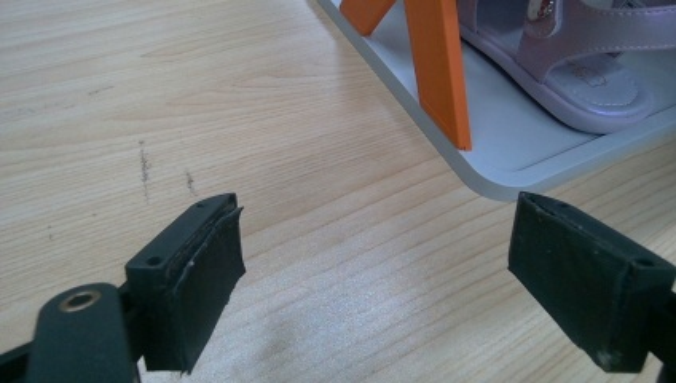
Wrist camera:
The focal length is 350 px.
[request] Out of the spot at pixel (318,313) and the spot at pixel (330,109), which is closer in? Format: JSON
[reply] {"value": "spot at pixel (318,313)"}
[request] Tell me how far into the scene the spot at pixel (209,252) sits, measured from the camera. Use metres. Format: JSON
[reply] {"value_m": 0.076}
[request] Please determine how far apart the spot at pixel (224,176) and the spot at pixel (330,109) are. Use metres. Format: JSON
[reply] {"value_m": 0.073}
